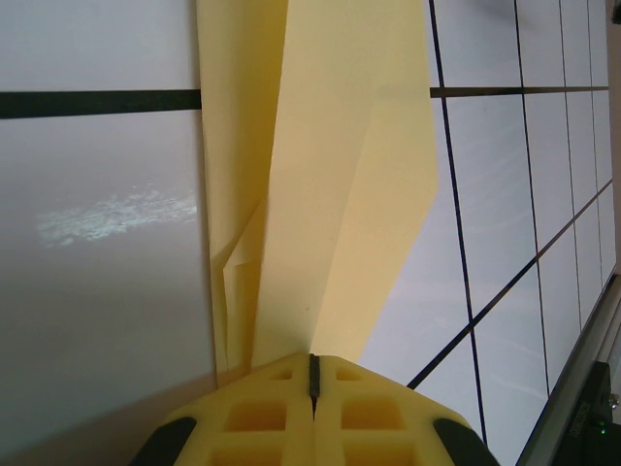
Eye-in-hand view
the spot at <518, 223> or the spot at <334, 189> in front: The spot at <334, 189>
lens-to-spot at <555, 126> distance: 264mm
camera proximity the spot at <375, 260> vs the spot at <82, 347>: The spot at <82, 347>
closest between the spot at <333, 228> and the spot at <195, 206>: The spot at <195, 206>
the spot at <518, 223> ↔ the spot at <555, 126> distance: 103mm
3D dist the spot at <334, 189> to the spot at <195, 206>: 37mm
